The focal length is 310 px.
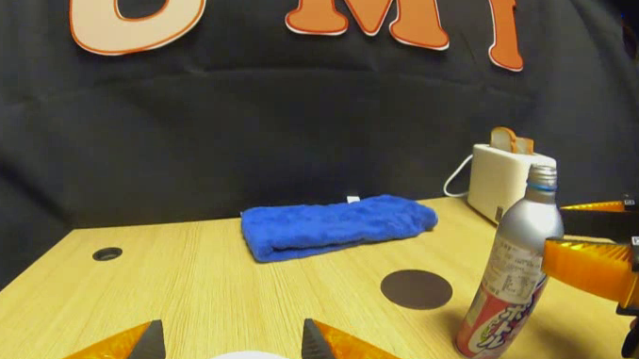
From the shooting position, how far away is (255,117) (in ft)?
1.80

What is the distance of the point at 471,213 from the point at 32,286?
877mm

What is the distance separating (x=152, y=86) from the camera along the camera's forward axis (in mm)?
467

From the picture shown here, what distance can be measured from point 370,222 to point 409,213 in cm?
8.1

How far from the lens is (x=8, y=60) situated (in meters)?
0.31

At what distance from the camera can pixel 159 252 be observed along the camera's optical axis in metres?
0.46

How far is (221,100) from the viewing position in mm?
519

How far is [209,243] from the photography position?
501mm

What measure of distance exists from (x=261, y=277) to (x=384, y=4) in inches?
23.84

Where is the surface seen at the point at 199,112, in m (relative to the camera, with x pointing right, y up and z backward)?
(-0.213, 0.145, -0.512)

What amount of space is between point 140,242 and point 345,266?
0.38 m

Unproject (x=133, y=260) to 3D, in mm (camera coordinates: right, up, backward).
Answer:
(-305, -153, -415)

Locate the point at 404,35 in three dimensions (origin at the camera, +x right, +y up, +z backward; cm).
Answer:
(19.4, 32.5, -53.2)

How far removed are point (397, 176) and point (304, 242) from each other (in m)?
0.31

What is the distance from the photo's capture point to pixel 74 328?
0.726 feet

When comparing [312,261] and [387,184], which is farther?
[387,184]

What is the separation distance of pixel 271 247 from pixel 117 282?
0.25 m

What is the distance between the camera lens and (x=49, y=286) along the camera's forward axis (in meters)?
0.29

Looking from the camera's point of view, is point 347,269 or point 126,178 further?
point 126,178

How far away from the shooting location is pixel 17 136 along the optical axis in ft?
1.21

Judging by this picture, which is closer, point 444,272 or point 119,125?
point 444,272
